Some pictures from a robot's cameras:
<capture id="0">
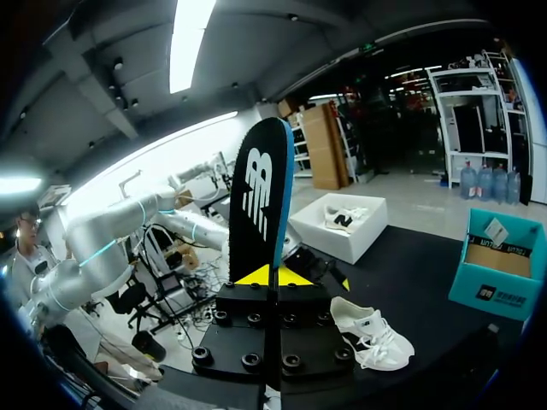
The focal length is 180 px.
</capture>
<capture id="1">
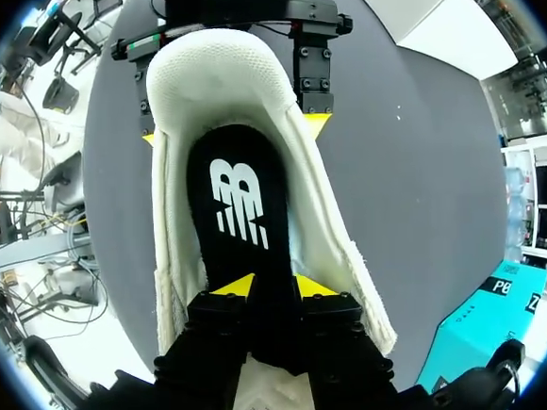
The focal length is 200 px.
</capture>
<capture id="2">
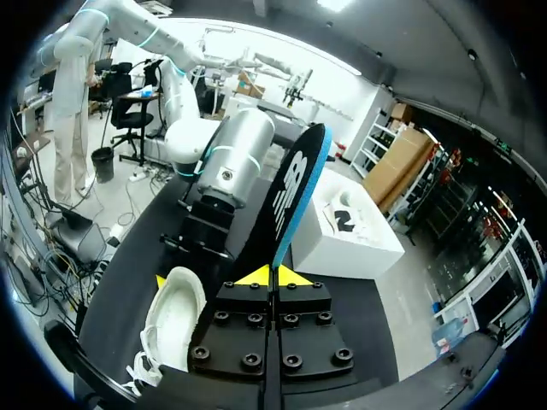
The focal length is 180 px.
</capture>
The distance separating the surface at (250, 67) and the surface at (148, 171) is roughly 1.40 meters.
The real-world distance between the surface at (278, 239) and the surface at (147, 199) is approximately 1.64 meters.
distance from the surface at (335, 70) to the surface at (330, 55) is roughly 0.43 meters
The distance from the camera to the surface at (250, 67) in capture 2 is 1.11 meters.
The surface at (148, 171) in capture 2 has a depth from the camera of 1.55 meters.
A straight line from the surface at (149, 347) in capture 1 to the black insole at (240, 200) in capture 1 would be 0.21 meters long.
